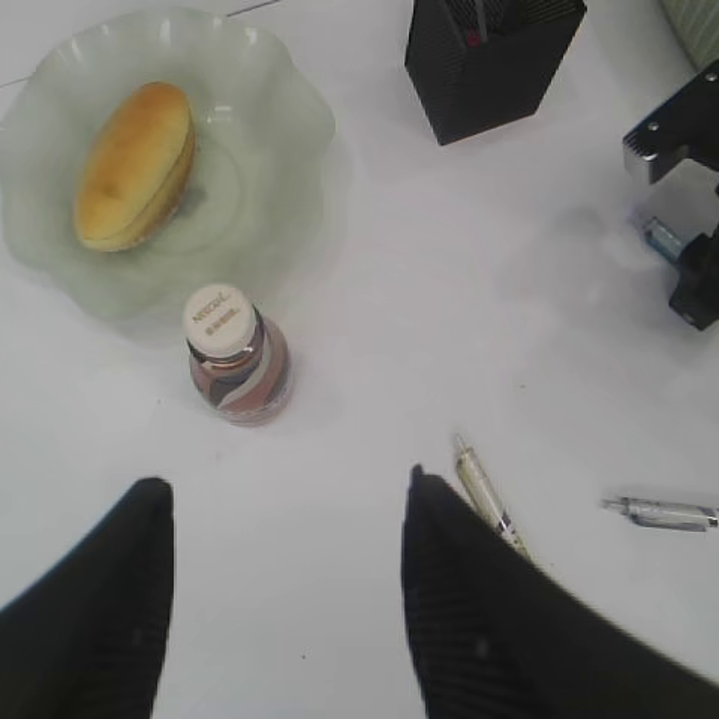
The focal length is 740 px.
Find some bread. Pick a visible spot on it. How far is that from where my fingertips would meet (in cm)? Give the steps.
Where the fingertips would meet: at (290, 529), depth: about 12.0 cm
Bread: at (137, 168), depth: about 45.8 cm
Ahead = object depth - fingertip depth = 45.8 - 12.0 = 33.8 cm
Right of the fingertips: about -8.9 cm
Down from the fingertips: about -13.5 cm
Straight-line distance = sqrt(ahead^2 + right^2 + down^2) = sqrt(33.8^2 + (-8.9)^2 + (-13.5)^2) = 37.5 cm
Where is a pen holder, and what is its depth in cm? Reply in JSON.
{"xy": [477, 83], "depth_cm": 45.3}
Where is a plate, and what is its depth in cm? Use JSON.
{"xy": [250, 208], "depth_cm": 51.3}
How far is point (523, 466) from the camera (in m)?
0.460
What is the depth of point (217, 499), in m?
0.467
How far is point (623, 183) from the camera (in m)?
0.502
